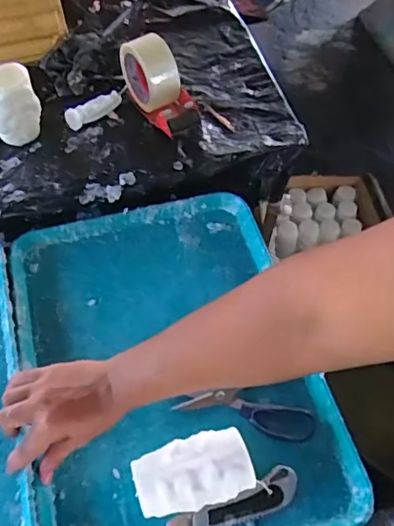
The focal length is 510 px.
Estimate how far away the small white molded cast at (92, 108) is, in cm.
81.5
